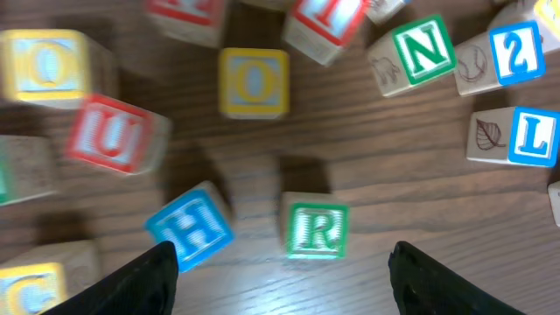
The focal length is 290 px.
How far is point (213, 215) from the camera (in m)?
0.132
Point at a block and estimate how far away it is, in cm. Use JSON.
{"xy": [189, 223], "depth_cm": 13.1}
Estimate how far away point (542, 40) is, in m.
0.158
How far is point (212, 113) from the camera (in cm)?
16.0
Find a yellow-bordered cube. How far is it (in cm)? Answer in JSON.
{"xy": [254, 68], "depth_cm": 13.2}
